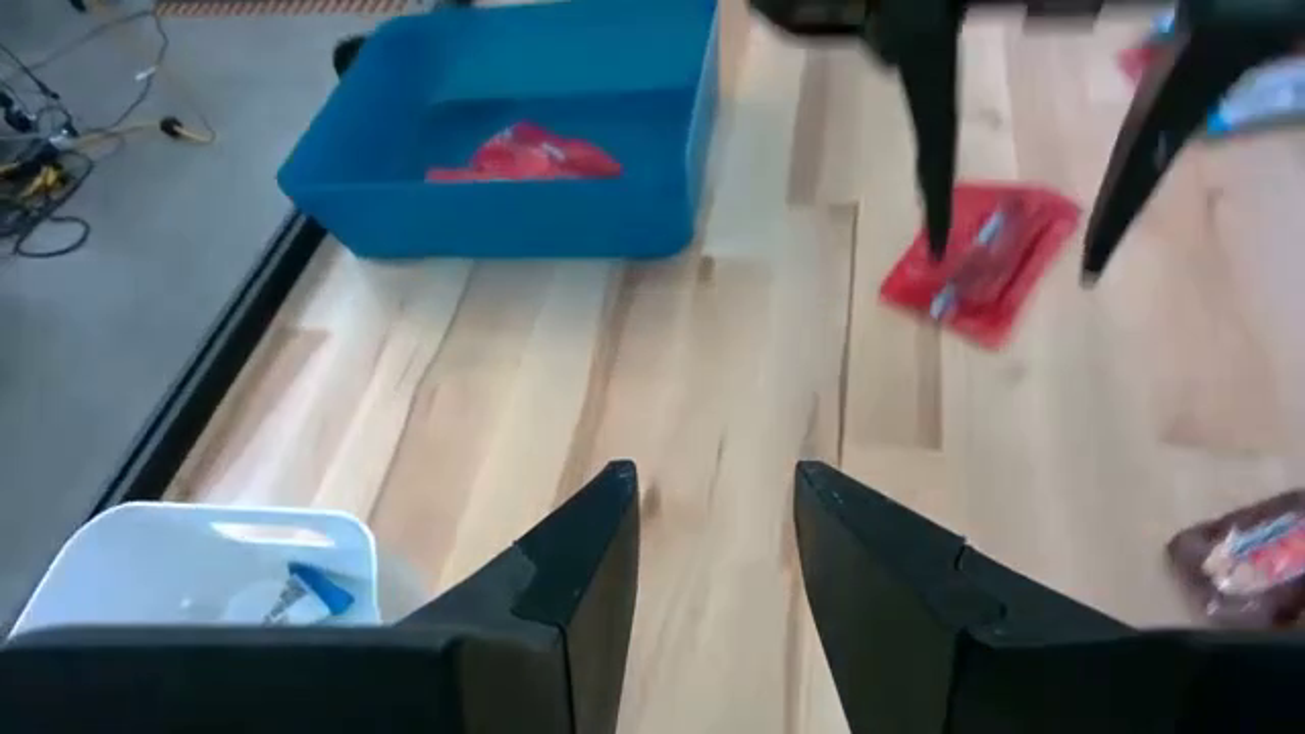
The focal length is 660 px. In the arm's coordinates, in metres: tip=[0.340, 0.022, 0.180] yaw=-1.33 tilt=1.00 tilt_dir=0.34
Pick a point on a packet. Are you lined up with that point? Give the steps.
Packet: pixel (979, 259)
Where the gripper would land, going straight down: (764, 704)
Offset right in the picture ≈ 0.134 m
Offset up in the picture ≈ 0.205 m
Picture right, in the arm's axes = (cos(yaw), sin(yaw)) = (cos(-1.33), sin(-1.33)) = (0.238, -0.971)
Picture up, in the arm's axes = (-sin(yaw), cos(yaw)) = (0.971, 0.238)
Move = offset right × picture right + offset up × picture up = 0.134 × (0.238, -0.971) + 0.205 × (0.971, 0.238) = (0.231, -0.081) m
Target = tip + move = (0.340, 0.022) + (0.231, -0.081) = (0.571, -0.059) m
Length of the move = √(0.231² + (-0.081)²) = 0.245 m
Lined up (within 0.02 m)? 0.245 ≥ 0.02, so no
